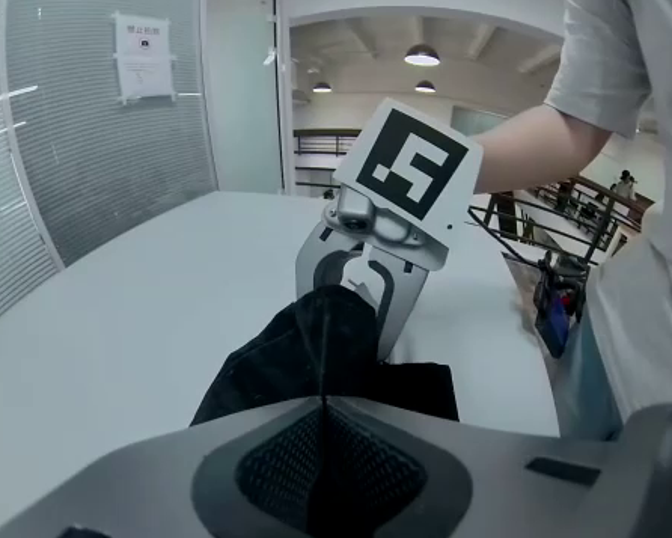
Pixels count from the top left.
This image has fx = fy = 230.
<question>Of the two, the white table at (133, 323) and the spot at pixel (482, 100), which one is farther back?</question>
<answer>The spot at pixel (482, 100)</answer>
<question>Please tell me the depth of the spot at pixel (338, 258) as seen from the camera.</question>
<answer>207 mm</answer>
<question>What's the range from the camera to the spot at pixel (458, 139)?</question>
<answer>120 mm</answer>
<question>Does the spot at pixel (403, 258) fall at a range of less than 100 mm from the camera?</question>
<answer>No</answer>
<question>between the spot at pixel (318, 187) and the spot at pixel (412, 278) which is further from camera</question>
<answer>The spot at pixel (318, 187)</answer>
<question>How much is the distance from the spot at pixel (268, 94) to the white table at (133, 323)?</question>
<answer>2058 mm</answer>
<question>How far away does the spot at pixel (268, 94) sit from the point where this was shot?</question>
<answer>1601 mm</answer>
